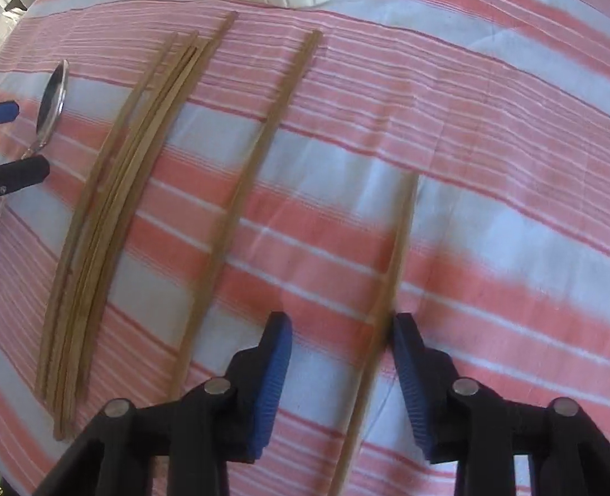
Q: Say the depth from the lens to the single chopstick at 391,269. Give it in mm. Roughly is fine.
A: 126
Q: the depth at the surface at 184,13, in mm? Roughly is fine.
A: 183
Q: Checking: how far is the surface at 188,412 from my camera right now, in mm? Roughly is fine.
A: 71
